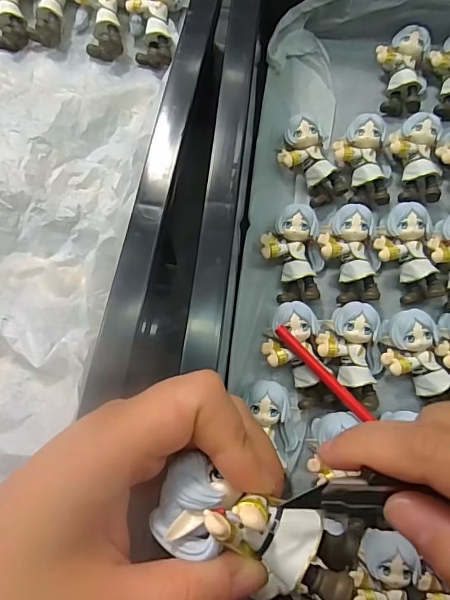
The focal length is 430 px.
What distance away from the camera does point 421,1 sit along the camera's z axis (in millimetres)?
299

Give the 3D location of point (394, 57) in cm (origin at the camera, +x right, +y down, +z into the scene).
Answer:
(11.8, -17.0, 30.2)

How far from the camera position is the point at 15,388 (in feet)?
0.805

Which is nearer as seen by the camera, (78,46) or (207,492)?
(207,492)

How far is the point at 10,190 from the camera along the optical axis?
0.258 metres

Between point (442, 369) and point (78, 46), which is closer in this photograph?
point (442, 369)

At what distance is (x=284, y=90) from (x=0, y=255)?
23.2 centimetres

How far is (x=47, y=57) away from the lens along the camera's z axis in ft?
0.989

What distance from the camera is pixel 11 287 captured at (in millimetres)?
266

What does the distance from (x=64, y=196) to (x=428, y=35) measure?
0.899ft

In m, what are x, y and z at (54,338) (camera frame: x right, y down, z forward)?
(-0.096, 0.022, 0.245)

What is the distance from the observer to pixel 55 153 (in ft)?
0.886

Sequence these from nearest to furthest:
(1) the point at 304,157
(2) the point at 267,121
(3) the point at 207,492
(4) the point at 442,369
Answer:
(3) the point at 207,492
(4) the point at 442,369
(1) the point at 304,157
(2) the point at 267,121

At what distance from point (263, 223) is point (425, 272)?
0.106 meters

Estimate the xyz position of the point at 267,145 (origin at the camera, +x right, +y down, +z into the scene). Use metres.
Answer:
(0.030, -0.111, 0.310)

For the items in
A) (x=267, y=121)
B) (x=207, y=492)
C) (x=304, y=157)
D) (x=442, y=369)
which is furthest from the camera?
(x=267, y=121)

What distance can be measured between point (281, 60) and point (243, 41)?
0.347 feet

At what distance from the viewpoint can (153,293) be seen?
200 millimetres

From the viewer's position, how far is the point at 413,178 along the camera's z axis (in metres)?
0.286

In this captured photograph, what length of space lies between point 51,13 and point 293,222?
0.216 metres

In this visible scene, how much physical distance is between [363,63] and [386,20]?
0.030 metres

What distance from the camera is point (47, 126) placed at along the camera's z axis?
26.9 cm

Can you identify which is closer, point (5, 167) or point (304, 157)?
point (5, 167)
